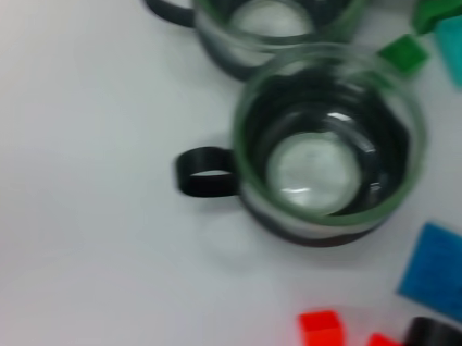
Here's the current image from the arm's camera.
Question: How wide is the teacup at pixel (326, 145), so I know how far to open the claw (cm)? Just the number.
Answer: 7.3

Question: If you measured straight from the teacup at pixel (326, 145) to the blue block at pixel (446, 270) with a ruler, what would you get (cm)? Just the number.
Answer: 7.4

